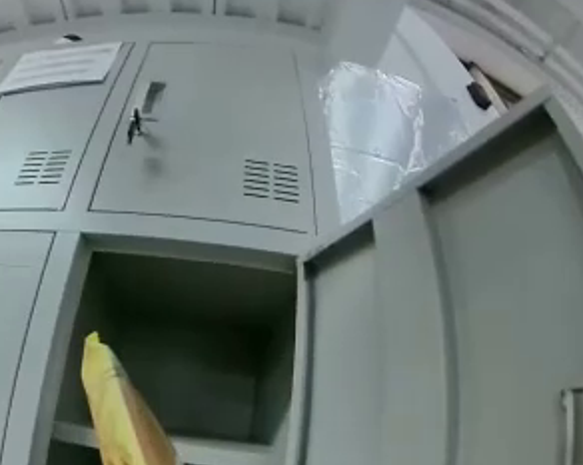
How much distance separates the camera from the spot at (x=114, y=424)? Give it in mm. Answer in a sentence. From the viewpoint of this photo, the spot at (x=114, y=424) is 81 millimeters away.
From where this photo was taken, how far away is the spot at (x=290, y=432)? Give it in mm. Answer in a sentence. The camera depth at the spot at (x=290, y=432) is 239 millimeters.
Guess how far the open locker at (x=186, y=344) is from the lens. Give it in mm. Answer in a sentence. In camera coordinates, the open locker at (x=186, y=344) has a depth of 606 millimeters.
